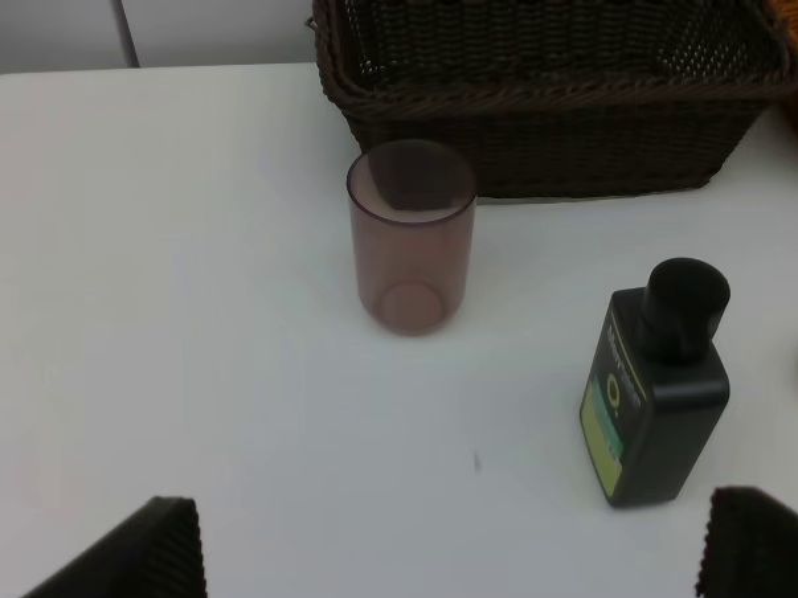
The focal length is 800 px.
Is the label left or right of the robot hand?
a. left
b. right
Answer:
b. right
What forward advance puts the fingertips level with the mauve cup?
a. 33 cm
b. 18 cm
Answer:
a. 33 cm
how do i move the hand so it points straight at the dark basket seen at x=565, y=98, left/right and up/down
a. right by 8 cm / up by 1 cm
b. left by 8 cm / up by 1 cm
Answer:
a. right by 8 cm / up by 1 cm
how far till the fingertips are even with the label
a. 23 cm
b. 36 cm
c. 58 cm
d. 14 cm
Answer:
a. 23 cm
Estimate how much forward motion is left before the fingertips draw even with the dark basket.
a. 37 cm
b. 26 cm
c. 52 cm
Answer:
a. 37 cm
